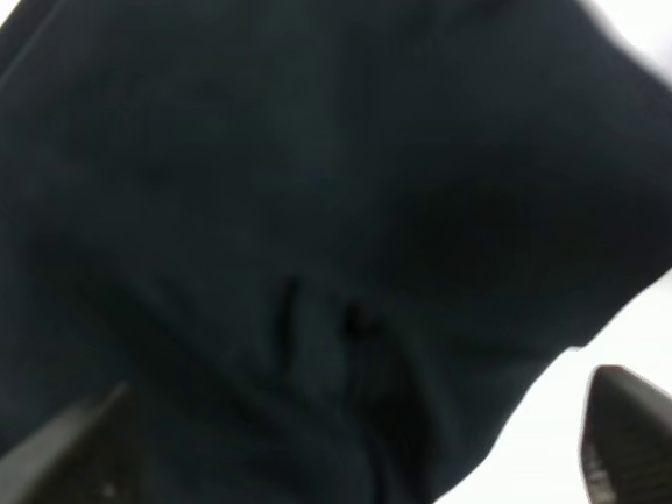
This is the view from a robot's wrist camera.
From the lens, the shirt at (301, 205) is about 26cm away.
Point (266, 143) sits 26cm from the camera.
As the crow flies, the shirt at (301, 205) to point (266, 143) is 3cm.
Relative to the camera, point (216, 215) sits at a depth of 26cm.
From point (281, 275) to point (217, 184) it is 4cm.
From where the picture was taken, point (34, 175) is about 26cm away.
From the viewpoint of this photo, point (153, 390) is 28cm away.
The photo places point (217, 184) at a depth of 26cm.
